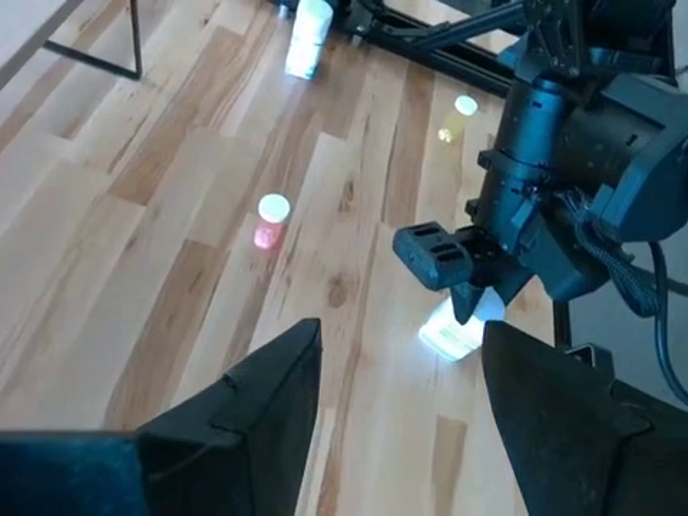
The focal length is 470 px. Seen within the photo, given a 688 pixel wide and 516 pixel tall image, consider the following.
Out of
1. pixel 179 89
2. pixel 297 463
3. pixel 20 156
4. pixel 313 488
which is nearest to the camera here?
pixel 297 463

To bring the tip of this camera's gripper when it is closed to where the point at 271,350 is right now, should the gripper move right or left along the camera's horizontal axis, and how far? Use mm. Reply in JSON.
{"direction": "left", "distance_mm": 29}

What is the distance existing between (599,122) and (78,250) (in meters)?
0.413

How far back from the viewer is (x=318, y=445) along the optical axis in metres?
0.395

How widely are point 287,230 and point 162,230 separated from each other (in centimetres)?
11.8

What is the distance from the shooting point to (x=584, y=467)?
0.066 meters

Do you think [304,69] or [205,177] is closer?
[205,177]

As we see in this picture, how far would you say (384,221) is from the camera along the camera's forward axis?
0.519 metres

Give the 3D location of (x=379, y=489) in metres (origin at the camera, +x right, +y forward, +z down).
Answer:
(0.030, 0.393, 0.198)

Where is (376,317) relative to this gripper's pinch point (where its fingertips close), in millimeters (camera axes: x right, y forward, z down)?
(17, 354, 39)

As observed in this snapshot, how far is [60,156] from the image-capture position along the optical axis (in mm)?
449

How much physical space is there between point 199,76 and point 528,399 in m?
0.556

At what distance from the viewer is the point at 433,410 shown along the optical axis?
435 mm

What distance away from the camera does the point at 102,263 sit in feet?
1.356

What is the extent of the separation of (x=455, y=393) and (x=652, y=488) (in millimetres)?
417

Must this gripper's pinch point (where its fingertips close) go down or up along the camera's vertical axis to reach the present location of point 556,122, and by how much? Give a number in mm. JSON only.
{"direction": "up", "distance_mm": 103}

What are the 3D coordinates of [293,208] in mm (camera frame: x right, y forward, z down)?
(-53, 494, -52)

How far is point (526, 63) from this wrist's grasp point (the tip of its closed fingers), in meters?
0.236

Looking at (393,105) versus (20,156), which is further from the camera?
(393,105)

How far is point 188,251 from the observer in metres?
0.440

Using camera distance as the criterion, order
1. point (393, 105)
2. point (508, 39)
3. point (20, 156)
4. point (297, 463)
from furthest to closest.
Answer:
point (508, 39) → point (393, 105) → point (20, 156) → point (297, 463)

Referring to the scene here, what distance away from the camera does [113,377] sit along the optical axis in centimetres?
37.5

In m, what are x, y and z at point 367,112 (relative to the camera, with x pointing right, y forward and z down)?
(0.031, 0.594, -0.186)

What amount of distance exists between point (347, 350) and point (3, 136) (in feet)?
1.232

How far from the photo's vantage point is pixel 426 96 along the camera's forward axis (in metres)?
0.643

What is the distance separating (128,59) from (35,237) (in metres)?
0.237
